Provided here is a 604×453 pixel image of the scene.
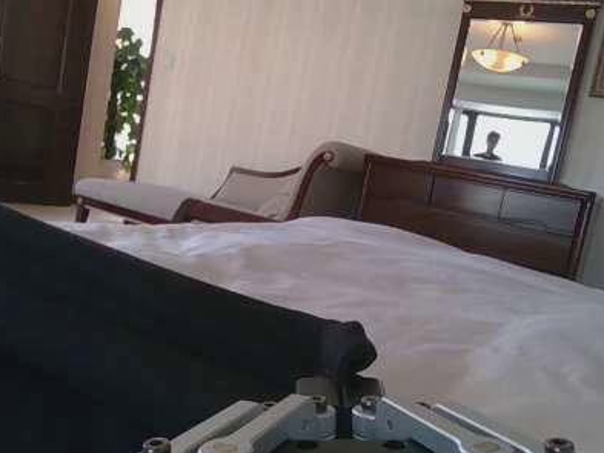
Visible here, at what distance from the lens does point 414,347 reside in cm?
55.2

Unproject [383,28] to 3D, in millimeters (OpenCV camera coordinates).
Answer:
(499, -1212, 3727)

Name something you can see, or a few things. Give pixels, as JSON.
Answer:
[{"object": "cloth", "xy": [337, 340]}]

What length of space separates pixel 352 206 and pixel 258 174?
2.660 ft

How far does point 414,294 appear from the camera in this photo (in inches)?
31.79

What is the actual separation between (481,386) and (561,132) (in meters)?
3.00

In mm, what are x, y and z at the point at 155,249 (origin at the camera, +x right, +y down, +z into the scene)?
(-198, 32, 820)

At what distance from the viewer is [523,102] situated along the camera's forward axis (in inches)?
128.44

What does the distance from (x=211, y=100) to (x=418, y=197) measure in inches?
77.03

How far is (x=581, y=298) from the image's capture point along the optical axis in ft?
3.48

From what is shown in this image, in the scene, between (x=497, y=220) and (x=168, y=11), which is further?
(x=168, y=11)

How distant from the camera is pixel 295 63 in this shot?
4041mm

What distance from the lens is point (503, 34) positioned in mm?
3310

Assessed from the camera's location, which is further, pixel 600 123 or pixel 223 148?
pixel 223 148

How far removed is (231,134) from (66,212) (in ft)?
5.19

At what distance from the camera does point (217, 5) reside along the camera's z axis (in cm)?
437.6

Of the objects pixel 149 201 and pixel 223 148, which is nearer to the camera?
pixel 149 201

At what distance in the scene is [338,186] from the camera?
10.972ft
